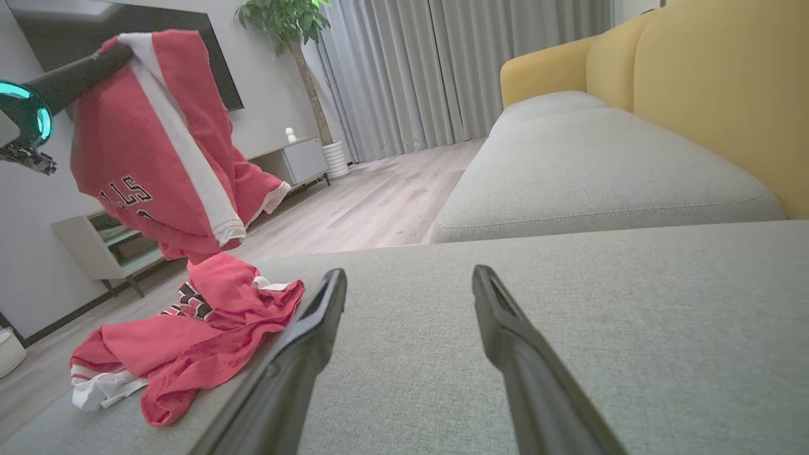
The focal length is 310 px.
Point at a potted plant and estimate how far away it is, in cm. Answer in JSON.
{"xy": [285, 19], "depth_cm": 282.5}
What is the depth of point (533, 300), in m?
0.272
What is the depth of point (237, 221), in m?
0.260
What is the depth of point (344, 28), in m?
3.444
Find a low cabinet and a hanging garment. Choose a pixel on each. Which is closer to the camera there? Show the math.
Low cabinet: at (303, 157), depth ≈ 286.3 cm
Hanging garment: at (158, 157), depth ≈ 25.2 cm
Comparison: 25.2 < 286.3
Answer: hanging garment
